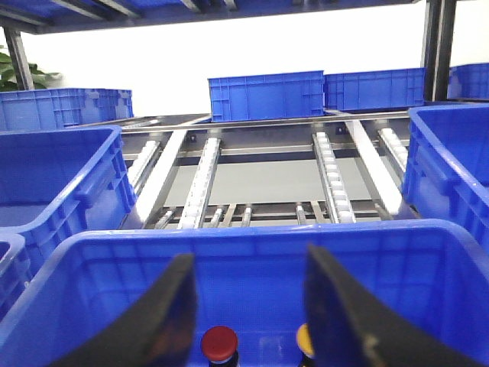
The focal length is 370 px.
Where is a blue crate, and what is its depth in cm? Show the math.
Position in the image: (293, 95)
Edge pixels: (210, 101), (322, 93)
Apparent span = sqrt((322 - 210)^2 + (101 - 93)^2) = 112 px
Actual span ≈ 38.8 cm
Depth = focal length * actual span / apparent span = 370 * 38.8 / 112 = 128.2 cm
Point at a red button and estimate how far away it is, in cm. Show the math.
Position in the image: (219, 339)
Edge pixels: (201, 343), (237, 343)
Apparent span = 237 - 201 = 36 px
Actual span ≈ 3.7 cm
Depth = focal length * actual span / apparent span = 370 * 3.7 / 36 = 38.0 cm
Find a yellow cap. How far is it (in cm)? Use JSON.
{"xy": [301, 343], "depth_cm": 37.6}
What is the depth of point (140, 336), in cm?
7.2
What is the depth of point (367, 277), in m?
0.420
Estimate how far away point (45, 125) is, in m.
1.370
